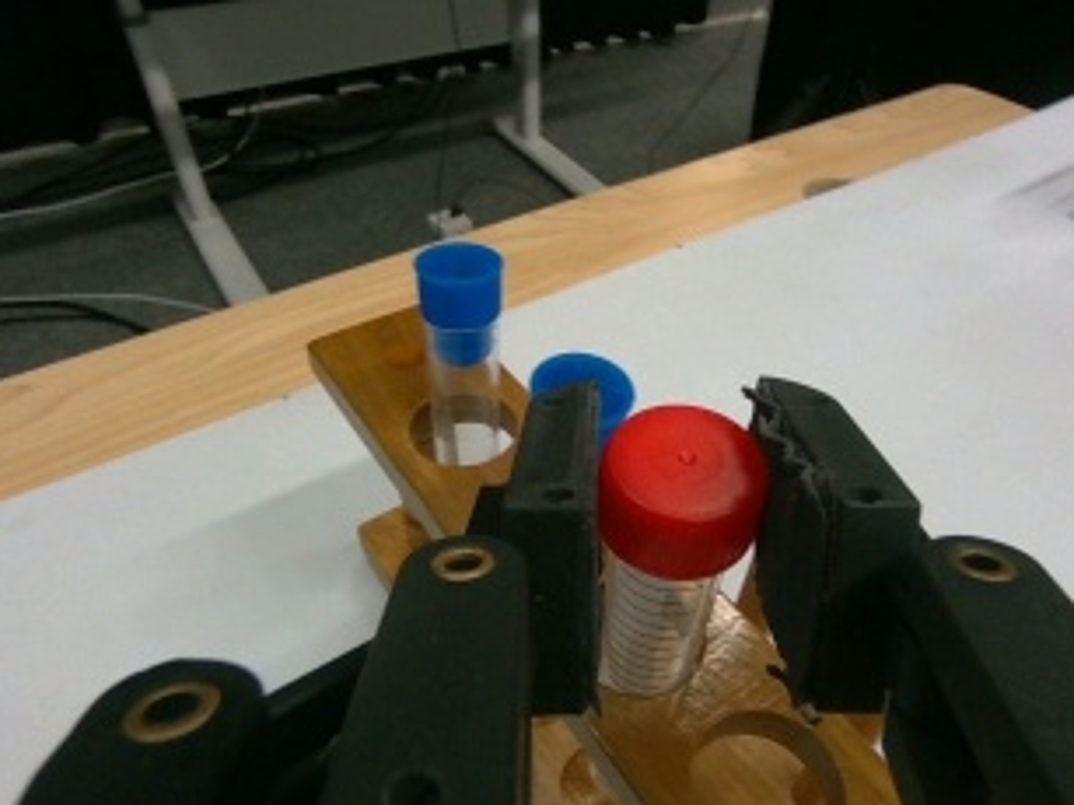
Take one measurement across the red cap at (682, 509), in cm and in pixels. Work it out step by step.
True span ≈ 2.1 cm
Edge pixels: (682, 407), (682, 579)
Span in pixels = 579 - 407 = 172 px
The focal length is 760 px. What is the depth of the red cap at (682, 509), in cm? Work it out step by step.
Distance = focal length × true span / span in pixels = 760 × 2.1 / 172 = 9.3 cm
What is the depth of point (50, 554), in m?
0.234
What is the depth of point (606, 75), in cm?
222.6
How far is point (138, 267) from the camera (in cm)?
142.7
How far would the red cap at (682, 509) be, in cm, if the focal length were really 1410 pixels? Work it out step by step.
Distance = focal length × true span / span in pixels = 1410 × 2.1 / 172 = 17.2 cm
